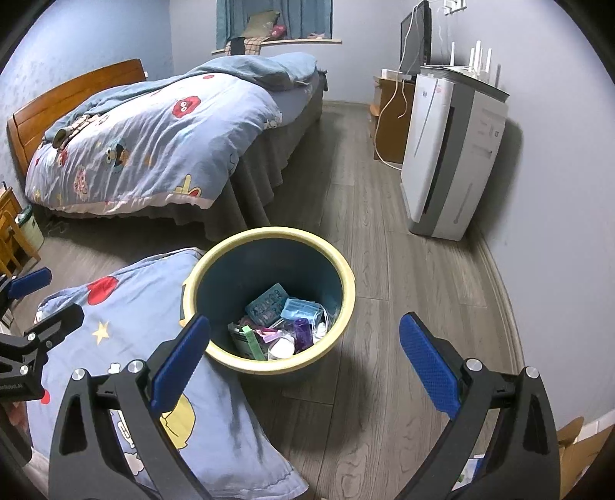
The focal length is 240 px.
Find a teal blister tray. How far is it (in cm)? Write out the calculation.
Pixel: (266, 301)
Edges: (251, 320), (287, 293)
Apparent size = √((287 − 251)² + (320 − 293)²) = 45 px
True size ≈ 9.9 cm
Depth = focal length × true size / apparent size = 240 × 9.9 / 45 = 52.8 cm
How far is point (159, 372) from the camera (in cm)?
6.3
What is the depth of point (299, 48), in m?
2.037
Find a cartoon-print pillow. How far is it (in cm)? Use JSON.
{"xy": [127, 307], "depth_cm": 33.8}
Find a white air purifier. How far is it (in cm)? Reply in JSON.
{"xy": [450, 154], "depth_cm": 57.5}
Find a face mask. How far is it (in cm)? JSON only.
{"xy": [301, 307], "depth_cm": 48.0}
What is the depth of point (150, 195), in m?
0.480
